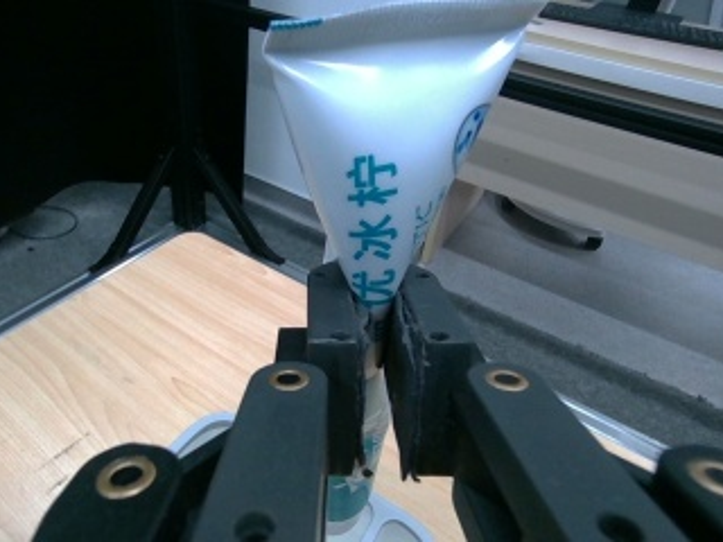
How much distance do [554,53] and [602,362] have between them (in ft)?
2.72

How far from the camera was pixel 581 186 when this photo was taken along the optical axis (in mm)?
1287

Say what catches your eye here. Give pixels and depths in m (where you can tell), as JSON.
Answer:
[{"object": "white container", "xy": [206, 432]}, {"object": "white tube", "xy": [389, 111], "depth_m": 0.073}]

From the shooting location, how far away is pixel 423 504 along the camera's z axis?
0.38 meters

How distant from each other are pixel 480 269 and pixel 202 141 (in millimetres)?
975

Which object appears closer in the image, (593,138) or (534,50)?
(534,50)

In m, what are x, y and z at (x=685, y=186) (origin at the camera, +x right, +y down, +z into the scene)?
(0.742, -0.195, 1.181)

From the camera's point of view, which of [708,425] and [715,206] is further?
[708,425]

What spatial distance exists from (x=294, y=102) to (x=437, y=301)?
1.67 inches

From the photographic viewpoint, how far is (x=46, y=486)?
1.109 feet

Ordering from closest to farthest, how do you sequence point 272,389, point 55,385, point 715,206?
point 272,389
point 55,385
point 715,206

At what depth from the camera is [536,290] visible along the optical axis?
1610mm

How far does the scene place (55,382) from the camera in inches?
15.95

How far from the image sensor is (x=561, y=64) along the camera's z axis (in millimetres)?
1056

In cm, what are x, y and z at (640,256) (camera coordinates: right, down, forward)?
(101.1, -5.4, 186.2)

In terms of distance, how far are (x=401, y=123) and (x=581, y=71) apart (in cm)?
113.9

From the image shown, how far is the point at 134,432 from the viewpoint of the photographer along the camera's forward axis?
381 millimetres

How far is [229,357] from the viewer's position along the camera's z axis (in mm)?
456
